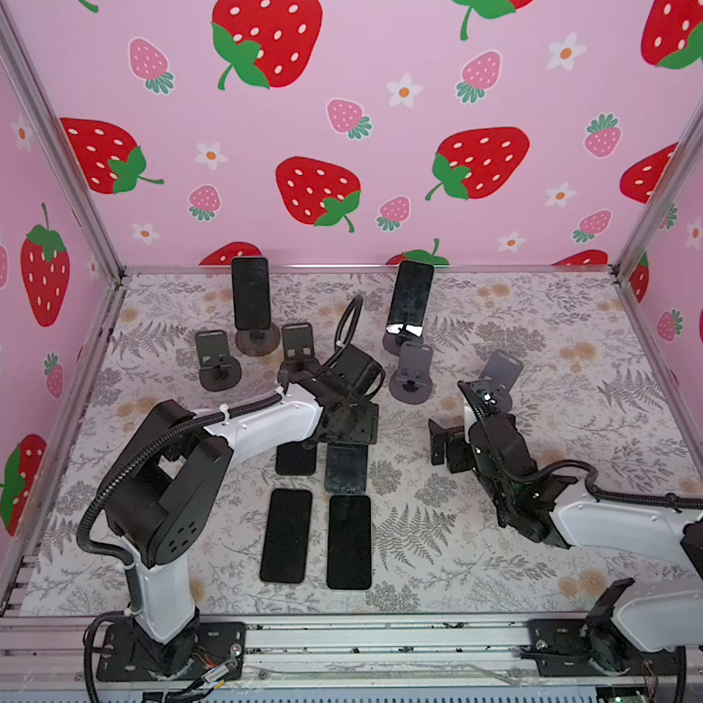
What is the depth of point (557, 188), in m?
1.11
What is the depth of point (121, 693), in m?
0.73
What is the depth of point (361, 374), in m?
0.76
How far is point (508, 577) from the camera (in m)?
0.82
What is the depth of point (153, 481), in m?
0.51
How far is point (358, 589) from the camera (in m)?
0.81
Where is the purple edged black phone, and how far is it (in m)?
(284, 556), 0.832 m
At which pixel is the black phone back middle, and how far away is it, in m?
(252, 311), 1.023 m
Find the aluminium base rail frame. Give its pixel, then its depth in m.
(25, 669), 0.739 m
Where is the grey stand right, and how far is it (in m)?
(500, 372), 0.951 m
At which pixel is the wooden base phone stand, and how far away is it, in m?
(250, 341), 1.101 m
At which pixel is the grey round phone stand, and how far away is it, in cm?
(219, 372), 105.5 cm
